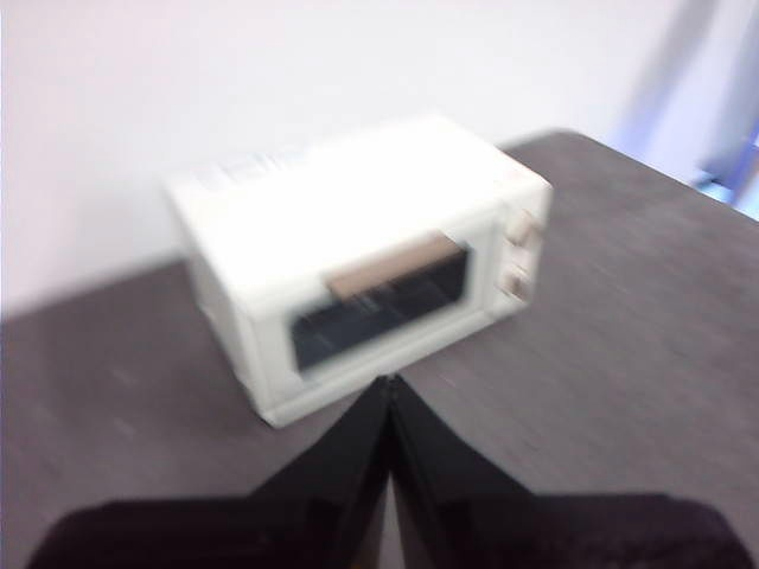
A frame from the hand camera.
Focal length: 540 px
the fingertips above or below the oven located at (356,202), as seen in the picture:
below
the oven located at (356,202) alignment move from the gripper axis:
left: 3 centimeters and down: 4 centimeters
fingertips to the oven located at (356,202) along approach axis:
44 centimeters
